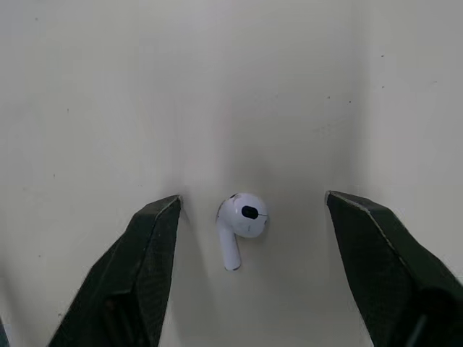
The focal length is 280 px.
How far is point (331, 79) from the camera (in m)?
0.098
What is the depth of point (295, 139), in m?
0.101
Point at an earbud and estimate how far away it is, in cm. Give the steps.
Pixel: (241, 215)
Opposite edges: (221, 249), (255, 197)
Size in the image = √((255 − 221)² + (249 − 197)²) = 62 px
True size ≈ 2.3 cm
Distance = focal length × true size / size in the image = 280 × 2.3 / 62 = 10.4 cm
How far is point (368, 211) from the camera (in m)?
0.075
